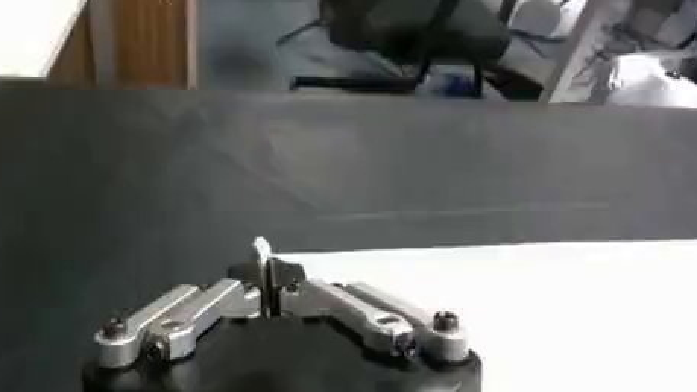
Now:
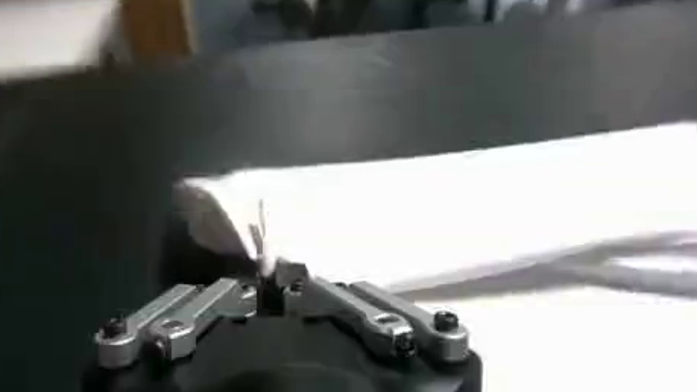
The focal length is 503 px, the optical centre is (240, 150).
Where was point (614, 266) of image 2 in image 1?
out of view
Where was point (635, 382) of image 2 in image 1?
out of view
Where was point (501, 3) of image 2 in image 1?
out of view
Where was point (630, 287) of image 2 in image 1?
out of view
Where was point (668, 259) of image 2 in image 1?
out of view
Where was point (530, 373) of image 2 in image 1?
out of view
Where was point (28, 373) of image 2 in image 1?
out of view
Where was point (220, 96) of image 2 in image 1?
[239, 194]
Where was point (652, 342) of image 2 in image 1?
out of view
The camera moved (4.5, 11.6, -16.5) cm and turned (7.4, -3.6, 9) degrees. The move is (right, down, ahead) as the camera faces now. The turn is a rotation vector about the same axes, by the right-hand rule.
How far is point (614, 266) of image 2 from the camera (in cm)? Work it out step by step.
In image 1: out of view, so can't triangulate
Depth by eye ≈ 23.9 cm
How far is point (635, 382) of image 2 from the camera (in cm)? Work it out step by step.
In image 1: out of view, so can't triangulate
Depth by eye ≈ 19.0 cm
